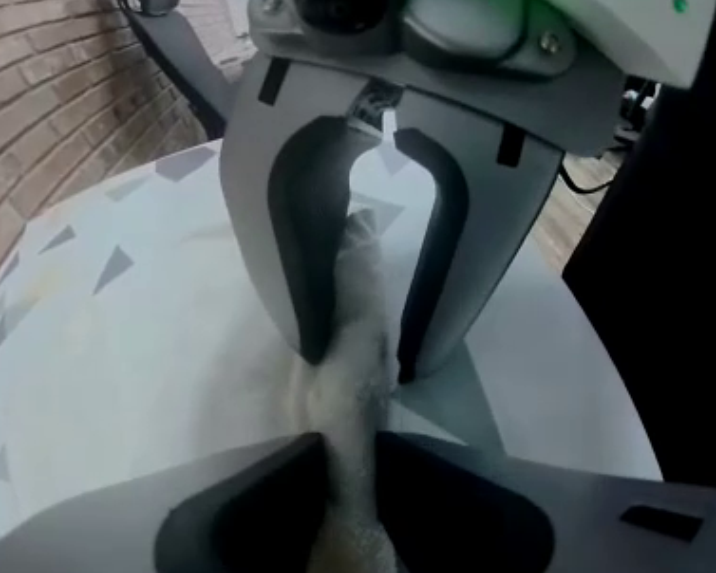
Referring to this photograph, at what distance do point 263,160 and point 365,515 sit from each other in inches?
4.94

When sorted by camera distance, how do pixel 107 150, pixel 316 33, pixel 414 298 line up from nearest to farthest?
pixel 316 33 < pixel 414 298 < pixel 107 150

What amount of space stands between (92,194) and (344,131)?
424 millimetres

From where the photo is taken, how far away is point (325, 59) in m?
0.08

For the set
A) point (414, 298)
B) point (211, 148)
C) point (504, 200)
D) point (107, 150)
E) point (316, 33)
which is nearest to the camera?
point (316, 33)

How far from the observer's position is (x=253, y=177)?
0.10 m

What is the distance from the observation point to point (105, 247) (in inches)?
8.57

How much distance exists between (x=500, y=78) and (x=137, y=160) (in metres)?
0.86

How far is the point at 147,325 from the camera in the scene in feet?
0.51

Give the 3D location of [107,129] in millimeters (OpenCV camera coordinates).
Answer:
(-580, -373, 485)

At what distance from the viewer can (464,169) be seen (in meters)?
0.09

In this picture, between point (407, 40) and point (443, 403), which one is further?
point (443, 403)

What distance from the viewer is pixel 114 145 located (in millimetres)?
514

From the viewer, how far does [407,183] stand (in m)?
0.22

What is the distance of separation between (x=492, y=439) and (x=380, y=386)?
58 millimetres

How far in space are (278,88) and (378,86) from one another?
0.04m

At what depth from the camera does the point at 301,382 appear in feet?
0.40

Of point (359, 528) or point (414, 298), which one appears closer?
point (359, 528)

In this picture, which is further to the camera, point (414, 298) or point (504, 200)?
point (414, 298)

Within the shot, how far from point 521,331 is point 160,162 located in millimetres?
430

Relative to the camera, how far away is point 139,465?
0.10m

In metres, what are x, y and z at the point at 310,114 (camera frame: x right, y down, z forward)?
(-0.017, -0.062, 0.093)

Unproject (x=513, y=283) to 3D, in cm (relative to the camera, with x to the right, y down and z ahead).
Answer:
(8.9, -0.2, 15.4)
